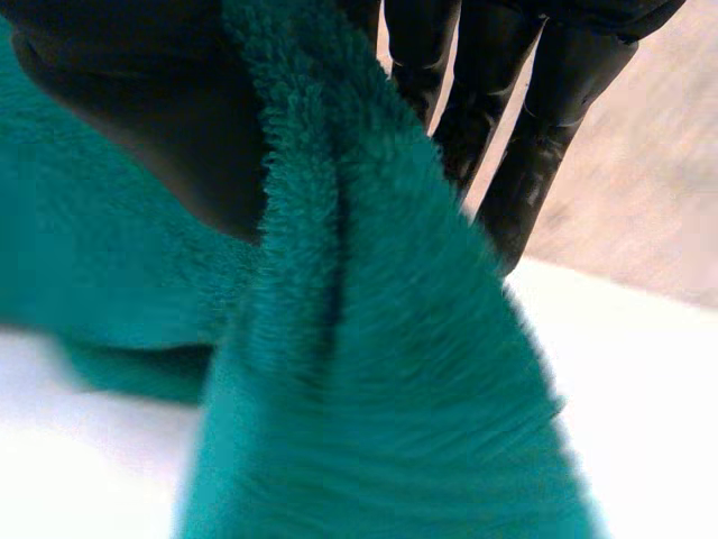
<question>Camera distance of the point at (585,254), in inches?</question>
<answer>About 23.8 inches.</answer>
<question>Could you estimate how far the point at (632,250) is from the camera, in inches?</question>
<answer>About 22.4 inches.</answer>
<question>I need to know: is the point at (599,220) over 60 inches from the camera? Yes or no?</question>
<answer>No.</answer>
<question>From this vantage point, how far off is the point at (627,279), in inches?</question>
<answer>About 22.9 inches.</answer>
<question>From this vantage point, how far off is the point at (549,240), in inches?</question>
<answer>About 24.4 inches.</answer>
